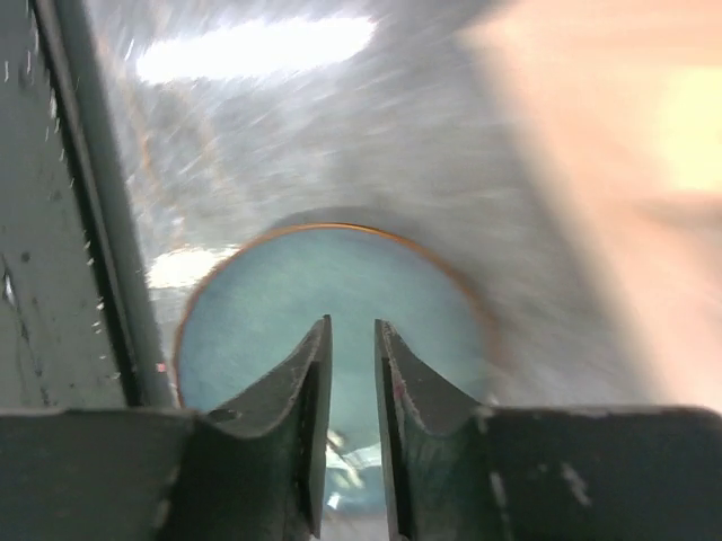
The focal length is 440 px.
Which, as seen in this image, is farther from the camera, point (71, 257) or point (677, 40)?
point (71, 257)

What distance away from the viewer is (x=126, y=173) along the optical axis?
290 millimetres

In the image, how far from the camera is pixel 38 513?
0.099ft

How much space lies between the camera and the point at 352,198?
0.936 feet

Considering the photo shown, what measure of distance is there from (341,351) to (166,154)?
0.569 ft

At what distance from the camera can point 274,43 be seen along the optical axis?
0.265 meters

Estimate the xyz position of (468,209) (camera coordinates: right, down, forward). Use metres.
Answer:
(0.070, -0.040, 0.283)

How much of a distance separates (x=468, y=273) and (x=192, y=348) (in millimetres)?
190

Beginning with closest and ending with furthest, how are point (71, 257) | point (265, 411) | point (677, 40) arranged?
1. point (265, 411)
2. point (677, 40)
3. point (71, 257)

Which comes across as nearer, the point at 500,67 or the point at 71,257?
the point at 500,67

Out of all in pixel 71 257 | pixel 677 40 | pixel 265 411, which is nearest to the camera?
pixel 265 411

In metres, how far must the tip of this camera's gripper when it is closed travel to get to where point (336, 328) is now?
0.152

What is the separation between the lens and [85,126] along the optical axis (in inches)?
11.34

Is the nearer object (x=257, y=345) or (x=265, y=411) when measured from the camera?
(x=265, y=411)

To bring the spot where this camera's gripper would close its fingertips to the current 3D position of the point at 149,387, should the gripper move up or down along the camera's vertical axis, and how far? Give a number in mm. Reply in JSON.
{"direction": "down", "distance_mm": 69}

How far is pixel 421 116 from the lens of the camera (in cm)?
27.1

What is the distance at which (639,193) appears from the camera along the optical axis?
0.901 feet

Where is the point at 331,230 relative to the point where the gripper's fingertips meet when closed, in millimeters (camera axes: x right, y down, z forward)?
(-15, -46, 126)

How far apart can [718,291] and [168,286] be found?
370 mm

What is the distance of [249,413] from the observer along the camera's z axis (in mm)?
77

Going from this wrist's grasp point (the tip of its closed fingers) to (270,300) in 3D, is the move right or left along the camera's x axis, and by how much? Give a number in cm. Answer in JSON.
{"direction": "left", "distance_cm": 5.7}

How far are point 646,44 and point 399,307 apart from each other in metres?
0.215

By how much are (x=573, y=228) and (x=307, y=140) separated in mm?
179

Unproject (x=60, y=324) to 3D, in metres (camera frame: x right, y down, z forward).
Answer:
(-0.216, 0.038, 0.316)

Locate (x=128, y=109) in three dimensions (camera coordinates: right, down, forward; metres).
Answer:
(-0.147, -0.103, 0.279)

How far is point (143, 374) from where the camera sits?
0.338m

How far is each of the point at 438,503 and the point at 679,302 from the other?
308 mm
